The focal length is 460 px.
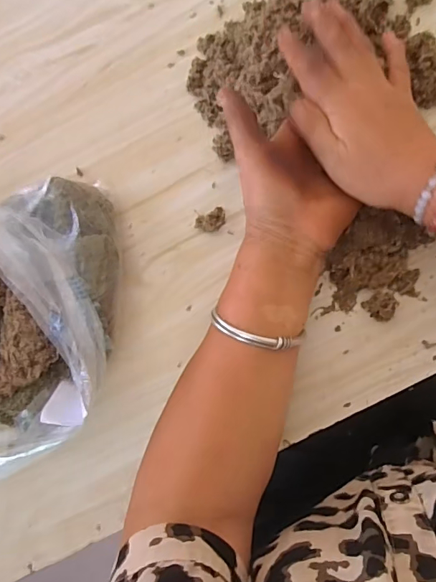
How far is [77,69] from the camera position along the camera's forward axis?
460 mm

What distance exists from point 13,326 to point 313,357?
230mm

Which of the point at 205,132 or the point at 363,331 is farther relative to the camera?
the point at 205,132

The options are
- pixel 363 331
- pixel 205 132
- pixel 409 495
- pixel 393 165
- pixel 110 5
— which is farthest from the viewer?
pixel 110 5

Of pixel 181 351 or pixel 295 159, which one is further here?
pixel 181 351

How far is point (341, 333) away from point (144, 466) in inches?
7.23

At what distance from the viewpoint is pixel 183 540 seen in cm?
26.4

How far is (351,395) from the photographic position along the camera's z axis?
362 millimetres

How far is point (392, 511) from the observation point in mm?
272

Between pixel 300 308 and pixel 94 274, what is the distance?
0.532ft

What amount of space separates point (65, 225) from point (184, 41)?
0.202 metres

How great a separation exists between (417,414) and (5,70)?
0.534 m

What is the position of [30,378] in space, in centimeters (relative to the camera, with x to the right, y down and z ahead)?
(-14.3, 7.1, 35.7)

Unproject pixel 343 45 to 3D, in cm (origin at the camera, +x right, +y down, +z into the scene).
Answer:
(9.2, -17.2, 35.9)

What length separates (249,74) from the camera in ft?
1.275

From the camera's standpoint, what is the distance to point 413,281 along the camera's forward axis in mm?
368

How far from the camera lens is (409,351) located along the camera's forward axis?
0.357 metres

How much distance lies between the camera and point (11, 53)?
47.8cm

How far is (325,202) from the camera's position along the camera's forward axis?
0.348 meters

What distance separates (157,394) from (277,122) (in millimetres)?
235

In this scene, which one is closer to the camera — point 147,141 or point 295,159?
point 295,159

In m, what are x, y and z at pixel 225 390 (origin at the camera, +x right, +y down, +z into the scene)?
(0.006, 0.070, 0.305)

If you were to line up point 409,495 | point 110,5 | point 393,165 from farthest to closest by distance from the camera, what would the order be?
point 110,5 → point 393,165 → point 409,495
